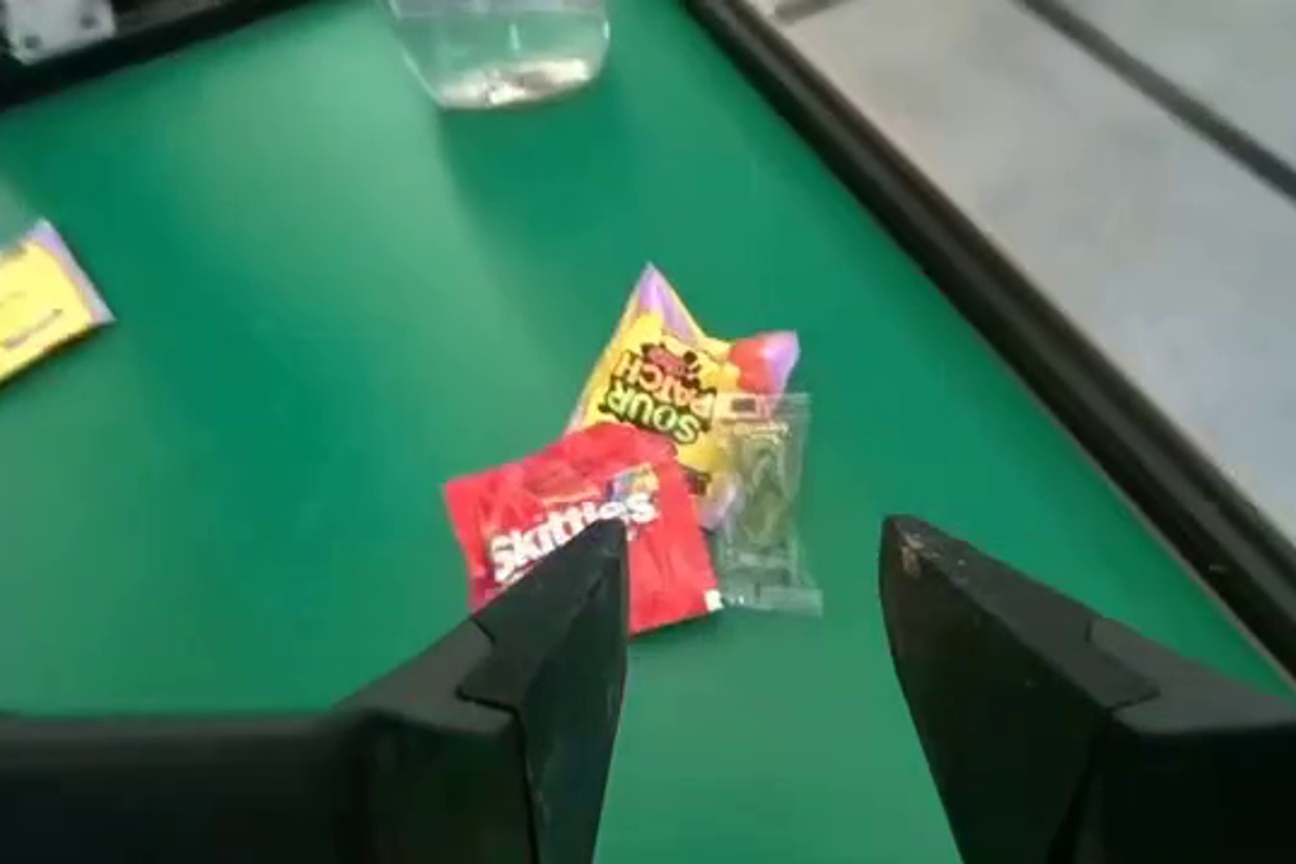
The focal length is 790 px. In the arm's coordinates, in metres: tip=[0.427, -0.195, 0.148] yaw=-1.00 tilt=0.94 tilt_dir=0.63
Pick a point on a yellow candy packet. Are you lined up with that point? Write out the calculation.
Yellow candy packet: pixel (664, 370)
Where the gripper would land if it went straight down: (755, 764)
Gap right in the image ≈ -0.025 m
Gap up in the image ≈ 0.124 m
Image right, in the arm's axes = (cos(yaw), sin(yaw)) = (cos(-1.00), sin(-1.00)) = (0.540, -0.841)
Image up, in the arm's axes = (-sin(yaw), cos(yaw)) = (0.841, 0.540)
Move = gap right * image right + gap up * image up = -0.025 * (0.540, -0.841) + 0.124 * (0.841, 0.540) = (0.091, 0.088) m
Target = tip + move = (0.427, -0.195) + (0.091, 0.088) = (0.518, -0.107) m
Length of the move = sqrt(0.091^2 + 0.088^2) = 0.127 m
Lined up (within 0.02 m)? 0.127 >= 0.02, so no
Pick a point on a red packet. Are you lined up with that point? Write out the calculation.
Red packet: pixel (606, 474)
Where the gripper would land if it went straight down: (755, 764)
Gap right in the image ≈ -0.045 m
Gap up in the image ≈ 0.087 m
Image right, in the arm's axes = (cos(yaw), sin(yaw)) = (cos(-1.00), sin(-1.00)) = (0.540, -0.841)
Image up, in the arm's axes = (-sin(yaw), cos(yaw)) = (0.841, 0.540)
Move = gap right * image right + gap up * image up = -0.045 * (0.540, -0.841) + 0.087 * (0.841, 0.540) = (0.049, 0.085) m
Target = tip + move = (0.427, -0.195) + (0.049, 0.085) = (0.476, -0.110) m
Length of the move = sqrt(0.049^2 + 0.085^2) = 0.098 m
Lined up (within 0.02 m)? 0.098 >= 0.02, so no
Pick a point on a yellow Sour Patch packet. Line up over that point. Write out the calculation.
Yellow Sour Patch packet: pixel (10, 302)
Where the gripper would land if it went straight down: (755, 764)
Gap right in the image ≈ -0.314 m
Gap up in the image ≈ 0.188 m
Image right, in the arm's axes = (cos(yaw), sin(yaw)) = (cos(-1.00), sin(-1.00)) = (0.540, -0.841)
Image up, in the arm's axes = (-sin(yaw), cos(yaw)) = (0.841, 0.540)
Move = gap right * image right + gap up * image up = -0.314 * (0.540, -0.841) + 0.188 * (0.841, 0.540) = (-0.011, 0.366) m
Target = tip + move = (0.427, -0.195) + (-0.011, 0.366) = (0.416, 0.171) m
Length of the move = sqrt((-0.011)^2 + 0.366^2) = 0.366 m
Lined up before the move (within 0.02 m)? 0.366 >= 0.02, so no
